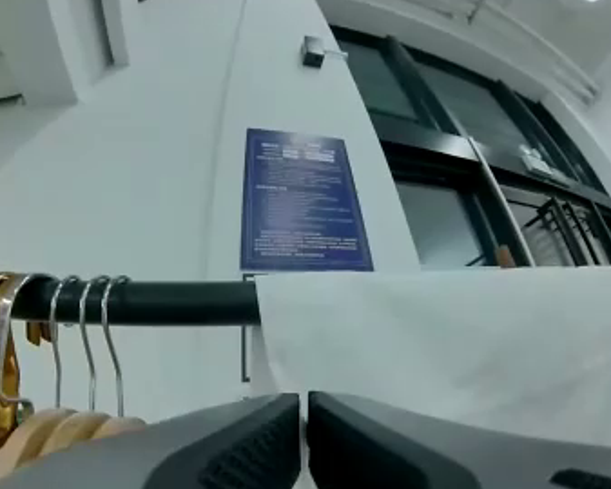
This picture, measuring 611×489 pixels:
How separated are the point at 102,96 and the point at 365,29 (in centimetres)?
269.3

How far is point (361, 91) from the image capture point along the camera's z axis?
199.3 cm

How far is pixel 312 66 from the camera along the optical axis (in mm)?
1066

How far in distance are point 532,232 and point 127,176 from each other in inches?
84.02

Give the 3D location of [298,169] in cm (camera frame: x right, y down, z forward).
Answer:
(-1.9, -20.2, 72.2)

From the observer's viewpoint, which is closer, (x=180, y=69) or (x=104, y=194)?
(x=104, y=194)

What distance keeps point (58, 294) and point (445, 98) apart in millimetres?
2982

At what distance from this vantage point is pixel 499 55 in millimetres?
2639

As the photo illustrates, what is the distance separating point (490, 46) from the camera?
2630 mm

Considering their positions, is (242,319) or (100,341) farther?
(100,341)

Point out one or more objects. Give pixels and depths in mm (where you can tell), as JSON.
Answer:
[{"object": "cloth", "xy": [468, 343]}, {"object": "rail", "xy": [160, 301], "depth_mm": 131}]

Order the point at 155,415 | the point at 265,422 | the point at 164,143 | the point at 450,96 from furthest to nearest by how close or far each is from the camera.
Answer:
the point at 450,96
the point at 164,143
the point at 155,415
the point at 265,422

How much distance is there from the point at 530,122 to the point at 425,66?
4.552 ft

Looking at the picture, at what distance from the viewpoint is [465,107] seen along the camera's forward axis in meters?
2.368

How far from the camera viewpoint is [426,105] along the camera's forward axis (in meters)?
1.948

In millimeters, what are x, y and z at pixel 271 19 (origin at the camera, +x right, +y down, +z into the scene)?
(-191, -1301, 1332)

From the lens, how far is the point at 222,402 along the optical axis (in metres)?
0.413

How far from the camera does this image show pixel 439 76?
259.8 centimetres
